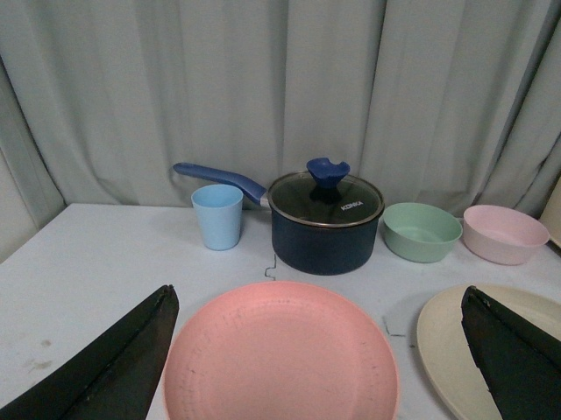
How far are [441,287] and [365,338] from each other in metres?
0.173

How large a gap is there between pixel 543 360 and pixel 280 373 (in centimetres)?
32.7

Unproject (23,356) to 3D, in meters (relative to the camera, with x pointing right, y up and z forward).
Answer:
(-0.285, -0.157, 0.384)

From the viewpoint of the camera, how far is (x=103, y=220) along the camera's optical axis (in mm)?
619

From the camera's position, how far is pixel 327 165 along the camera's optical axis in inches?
19.55

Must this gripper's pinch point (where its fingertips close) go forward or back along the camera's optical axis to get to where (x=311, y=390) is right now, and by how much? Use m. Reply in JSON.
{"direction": "forward", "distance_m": 0.247}

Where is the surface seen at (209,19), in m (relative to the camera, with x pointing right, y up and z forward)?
(-0.093, 0.259, 0.460)

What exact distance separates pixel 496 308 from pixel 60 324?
48.0 cm

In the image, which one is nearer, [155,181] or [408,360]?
[408,360]

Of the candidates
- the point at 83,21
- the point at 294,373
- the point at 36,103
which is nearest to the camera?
the point at 294,373

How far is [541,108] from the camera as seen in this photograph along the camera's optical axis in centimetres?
50.4

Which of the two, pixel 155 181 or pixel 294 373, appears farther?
pixel 155 181

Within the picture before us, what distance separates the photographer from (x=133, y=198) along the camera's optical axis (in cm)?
65.4

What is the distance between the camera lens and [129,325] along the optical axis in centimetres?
8.0

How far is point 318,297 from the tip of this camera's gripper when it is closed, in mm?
347

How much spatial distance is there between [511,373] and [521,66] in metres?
0.546

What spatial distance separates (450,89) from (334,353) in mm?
407

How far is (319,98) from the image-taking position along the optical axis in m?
0.513

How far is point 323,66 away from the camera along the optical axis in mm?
486

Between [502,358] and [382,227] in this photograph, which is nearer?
[502,358]

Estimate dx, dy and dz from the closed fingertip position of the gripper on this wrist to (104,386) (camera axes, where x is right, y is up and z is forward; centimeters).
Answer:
(-4.3, -1.2, -3.4)

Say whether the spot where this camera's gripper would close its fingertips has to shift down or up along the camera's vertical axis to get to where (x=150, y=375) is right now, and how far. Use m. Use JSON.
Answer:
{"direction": "down", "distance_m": 0.018}

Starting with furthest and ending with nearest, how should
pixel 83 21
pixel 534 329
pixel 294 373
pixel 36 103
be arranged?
pixel 36 103 → pixel 83 21 → pixel 294 373 → pixel 534 329

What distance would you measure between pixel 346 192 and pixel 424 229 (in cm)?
18.1

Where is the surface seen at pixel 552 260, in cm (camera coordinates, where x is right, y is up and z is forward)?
(43.2, -7.2, 54.9)

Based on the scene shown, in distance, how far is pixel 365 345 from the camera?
1.250 ft

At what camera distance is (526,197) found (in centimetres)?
60.1
